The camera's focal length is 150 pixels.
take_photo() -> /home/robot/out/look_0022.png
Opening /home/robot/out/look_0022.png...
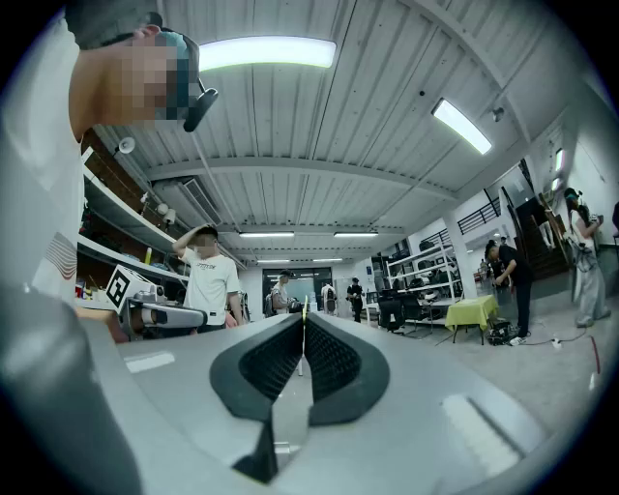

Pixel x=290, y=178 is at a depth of 2.21 m.
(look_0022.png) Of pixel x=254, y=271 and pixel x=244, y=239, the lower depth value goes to pixel x=244, y=239.
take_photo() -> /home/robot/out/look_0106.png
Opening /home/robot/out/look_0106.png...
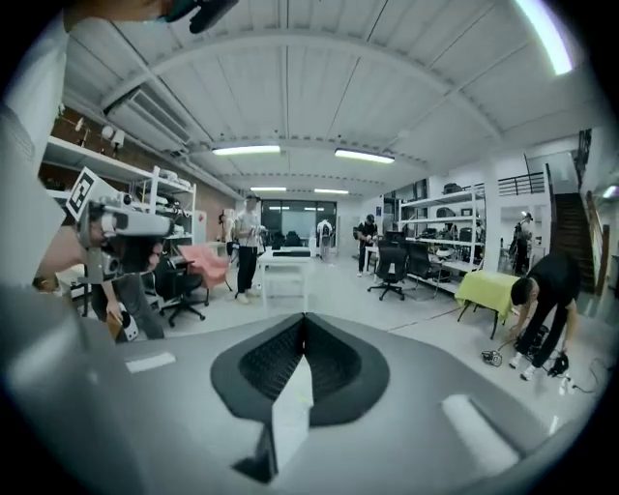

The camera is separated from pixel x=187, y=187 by 2.13 m.
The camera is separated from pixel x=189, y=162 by 2.33 m.
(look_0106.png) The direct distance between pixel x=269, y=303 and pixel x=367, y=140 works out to 3.41 m.
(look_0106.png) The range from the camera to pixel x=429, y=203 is 2.67 m.
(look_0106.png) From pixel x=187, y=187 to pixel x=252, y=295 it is 2.30 m.
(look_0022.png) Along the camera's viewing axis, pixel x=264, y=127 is 1.39 m out.
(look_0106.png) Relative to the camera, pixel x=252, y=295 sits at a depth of 2.34 m.
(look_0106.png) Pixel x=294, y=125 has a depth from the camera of 2.08 m.
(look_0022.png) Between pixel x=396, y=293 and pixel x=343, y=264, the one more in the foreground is pixel x=396, y=293.
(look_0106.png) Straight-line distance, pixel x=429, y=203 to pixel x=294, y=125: 3.23 m.
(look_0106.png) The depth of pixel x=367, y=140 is 2.35 m.
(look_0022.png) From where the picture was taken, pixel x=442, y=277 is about 2.65 m away.
